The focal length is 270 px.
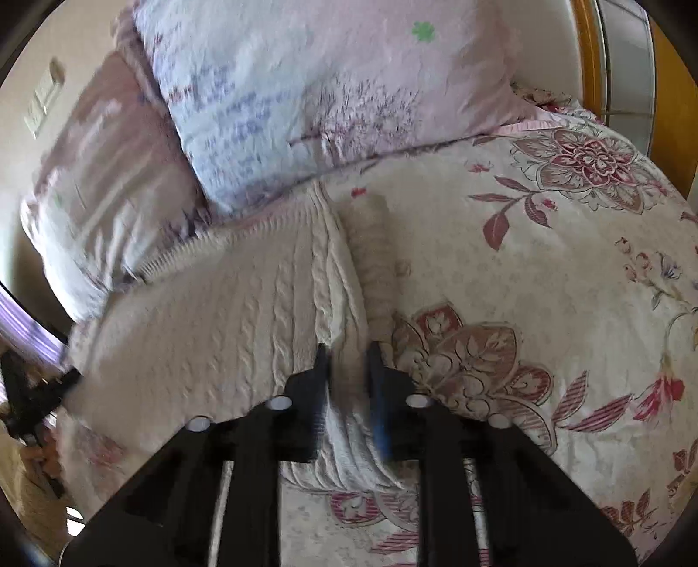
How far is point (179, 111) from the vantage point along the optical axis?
0.726 ft

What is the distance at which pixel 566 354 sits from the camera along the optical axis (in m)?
0.097

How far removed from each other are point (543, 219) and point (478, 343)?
0.360 feet

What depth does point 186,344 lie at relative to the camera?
193 mm

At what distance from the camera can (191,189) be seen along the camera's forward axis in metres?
0.295

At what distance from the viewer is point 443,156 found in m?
0.239

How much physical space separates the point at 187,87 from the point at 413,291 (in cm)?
31.3

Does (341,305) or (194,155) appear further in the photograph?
(194,155)

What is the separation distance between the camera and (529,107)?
0.236m

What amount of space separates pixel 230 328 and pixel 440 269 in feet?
0.498

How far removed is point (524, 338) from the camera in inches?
4.43

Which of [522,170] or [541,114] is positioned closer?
[522,170]

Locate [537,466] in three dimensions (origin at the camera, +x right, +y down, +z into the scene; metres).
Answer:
(0.051, 0.050, 0.046)

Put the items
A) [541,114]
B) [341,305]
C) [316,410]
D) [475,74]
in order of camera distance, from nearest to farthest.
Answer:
[316,410], [341,305], [475,74], [541,114]

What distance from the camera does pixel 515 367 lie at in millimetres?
106

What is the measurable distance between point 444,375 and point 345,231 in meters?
0.133

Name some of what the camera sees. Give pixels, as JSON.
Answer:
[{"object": "wall switch", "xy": [44, 104]}]

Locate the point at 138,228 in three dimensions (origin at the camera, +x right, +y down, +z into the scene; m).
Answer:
(-0.278, -0.074, 0.270)
